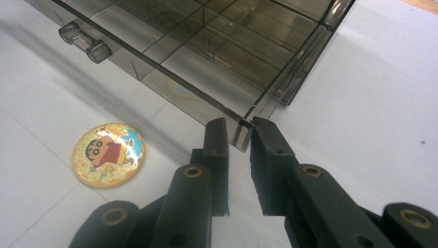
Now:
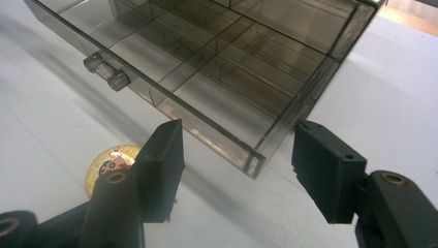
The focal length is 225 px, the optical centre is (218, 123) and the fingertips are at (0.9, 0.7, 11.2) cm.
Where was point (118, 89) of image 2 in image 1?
[98, 61]
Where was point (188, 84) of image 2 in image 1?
[173, 58]
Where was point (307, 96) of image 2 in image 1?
[298, 68]
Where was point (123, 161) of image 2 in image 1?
[111, 140]
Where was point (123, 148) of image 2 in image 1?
[110, 126]
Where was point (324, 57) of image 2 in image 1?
[316, 25]
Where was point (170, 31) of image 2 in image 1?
[155, 3]
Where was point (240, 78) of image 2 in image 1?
[229, 51]
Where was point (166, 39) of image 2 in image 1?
[151, 13]
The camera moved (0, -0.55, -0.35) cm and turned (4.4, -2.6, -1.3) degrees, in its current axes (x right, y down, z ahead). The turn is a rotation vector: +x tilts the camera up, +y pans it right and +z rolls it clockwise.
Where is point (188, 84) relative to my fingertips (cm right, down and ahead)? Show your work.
Match in image 1: (173, 58)
Lens distortion: small
Corrected for the turn = (173, 58) rotated by (-4.4, 2.6, 1.3) degrees = (186, 76)
Disparity in y = 76 - 84 = -8 px, too small to triangulate
Estimated depth ≈ 20.7 cm
Right of the camera = (x - centre x) × depth / focal length = (188 - 218) × 20.7 / 225 = -2.8 cm
Down from the camera = (y - centre y) × depth / focal length = (84 - 123) × 20.7 / 225 = -3.6 cm
Offset = (right, down, depth) - fingertips = (-2.8, -3.6, 20.7) - (0.9, 0.7, 11.2) = (-3.7, -4.3, 9.5) cm
Would closing now pinch that exact spot? no
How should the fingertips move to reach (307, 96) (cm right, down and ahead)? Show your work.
Match in image 1: (298, 68)
Lens distortion: small
Corrected for the turn = (298, 68) rotated by (-4.4, 2.6, 1.3) degrees = (309, 87)
Disparity in y = 87 - 96 = -9 px, too small to triangulate
Estimated depth ≈ 15.4 cm
Right of the camera = (x - centre x) × depth / focal length = (307 - 218) × 15.4 / 225 = 6.1 cm
Down from the camera = (y - centre y) × depth / focal length = (96 - 123) × 15.4 / 225 = -1.8 cm
Offset = (right, down, depth) - fingertips = (6.1, -1.8, 15.4) - (0.9, 0.7, 11.2) = (5.2, -2.5, 4.2) cm
Would closing now pinch that exact spot? no
